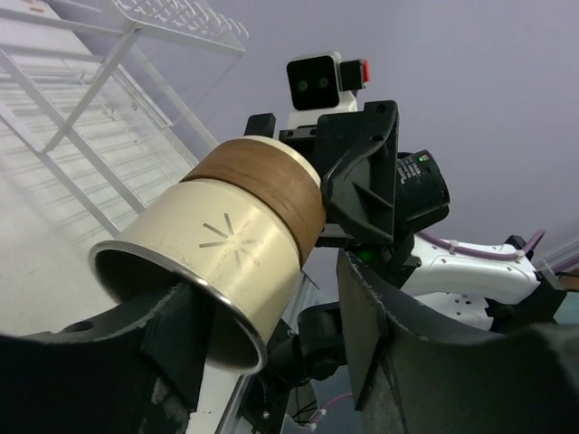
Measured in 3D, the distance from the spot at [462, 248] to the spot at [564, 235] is 410 millimetres.
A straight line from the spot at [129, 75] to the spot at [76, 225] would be 398 millimetres long.
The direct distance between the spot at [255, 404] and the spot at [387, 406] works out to 449 millimetres.
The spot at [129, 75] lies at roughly 695 millimetres from the camera.
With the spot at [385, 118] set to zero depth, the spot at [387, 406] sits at -144 millimetres.
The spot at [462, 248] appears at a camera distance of 415 millimetres.
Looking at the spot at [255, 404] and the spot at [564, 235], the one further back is the spot at [564, 235].
